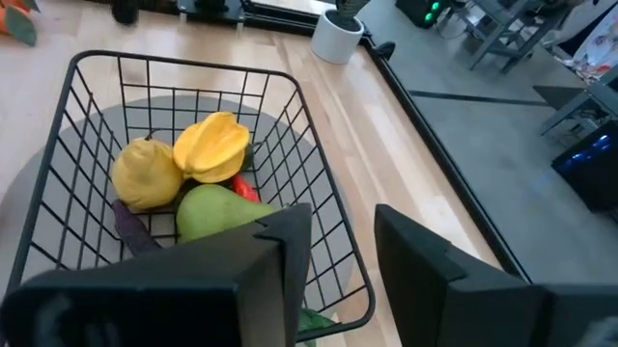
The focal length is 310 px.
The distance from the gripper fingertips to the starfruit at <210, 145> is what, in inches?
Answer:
10.0
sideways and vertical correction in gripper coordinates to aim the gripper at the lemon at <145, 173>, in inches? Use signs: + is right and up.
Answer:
(-6.6, -2.0)
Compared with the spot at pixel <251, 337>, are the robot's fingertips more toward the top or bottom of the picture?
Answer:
top
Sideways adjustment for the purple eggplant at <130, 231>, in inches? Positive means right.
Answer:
-7.1
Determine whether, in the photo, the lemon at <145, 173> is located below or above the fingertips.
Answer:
above
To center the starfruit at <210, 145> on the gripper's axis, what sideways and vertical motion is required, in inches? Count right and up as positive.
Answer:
(-4.6, -1.3)
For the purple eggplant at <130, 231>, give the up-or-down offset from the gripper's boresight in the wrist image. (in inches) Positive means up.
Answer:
-4.0
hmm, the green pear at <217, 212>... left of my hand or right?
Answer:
left
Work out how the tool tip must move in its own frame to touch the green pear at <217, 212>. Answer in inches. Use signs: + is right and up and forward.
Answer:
(-3.7, -3.1, 6.0)
